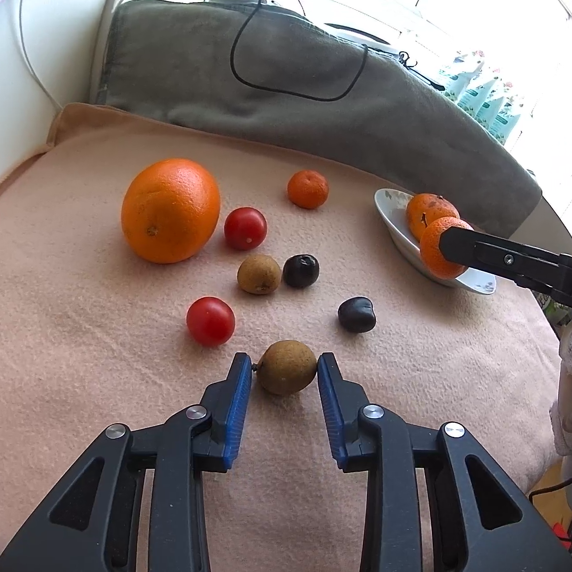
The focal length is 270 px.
The small mandarin @ 308,189 lies at a distance from the grey cushion @ 334,107 of about 14.4 cm.
The z-distance from the camera to the grey cushion is 28.2 cm.
Comparing the small brown fruit with the small mandarin @ 308,189, the nearer to the camera is the small brown fruit.
A straight line from the small brown fruit @ 286,367 to the held mandarin @ 436,253 would be 9.8 cm long.
The width across the small brown fruit works out to 2.9 cm.
